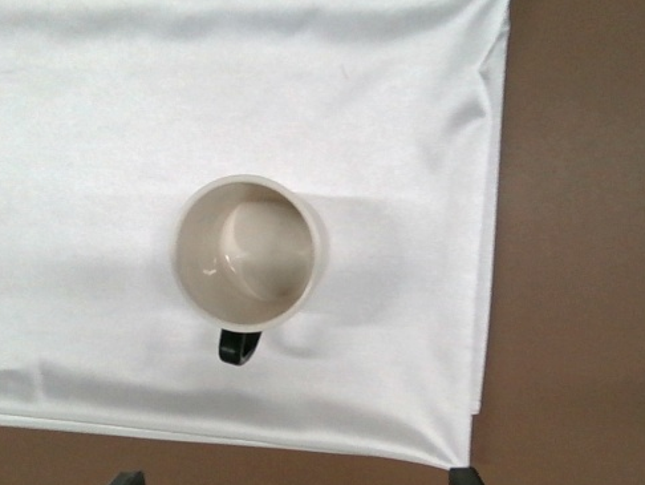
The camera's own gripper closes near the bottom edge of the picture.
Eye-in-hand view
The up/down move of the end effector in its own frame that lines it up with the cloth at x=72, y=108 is 17.3 cm up.
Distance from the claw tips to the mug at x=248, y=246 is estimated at 25.6 cm.
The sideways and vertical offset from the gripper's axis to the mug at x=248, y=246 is 5.2 cm left and 6.5 cm up.
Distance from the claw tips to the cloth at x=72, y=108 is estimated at 36.4 cm.
